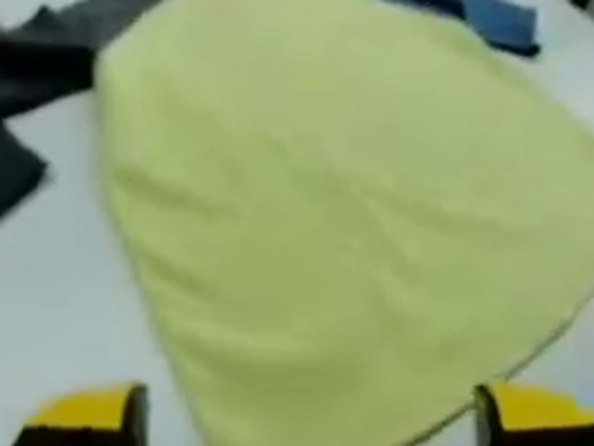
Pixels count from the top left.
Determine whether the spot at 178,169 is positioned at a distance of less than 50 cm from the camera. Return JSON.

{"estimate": true}

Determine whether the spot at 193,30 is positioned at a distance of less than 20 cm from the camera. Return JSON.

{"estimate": false}

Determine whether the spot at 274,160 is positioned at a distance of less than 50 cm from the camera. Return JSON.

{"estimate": true}

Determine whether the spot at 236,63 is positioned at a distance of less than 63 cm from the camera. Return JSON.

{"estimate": true}

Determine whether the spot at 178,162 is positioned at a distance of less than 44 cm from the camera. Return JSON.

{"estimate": true}

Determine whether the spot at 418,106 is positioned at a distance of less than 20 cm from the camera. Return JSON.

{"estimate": false}

